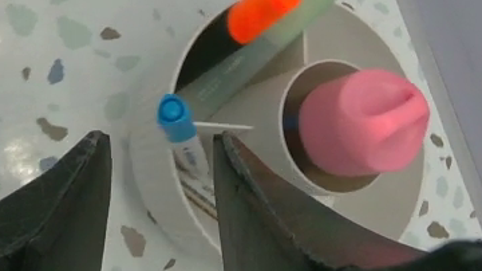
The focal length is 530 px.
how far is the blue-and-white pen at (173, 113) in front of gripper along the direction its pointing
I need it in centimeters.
Approx. 3.2 cm.
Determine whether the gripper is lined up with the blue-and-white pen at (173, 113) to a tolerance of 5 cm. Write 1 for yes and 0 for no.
1
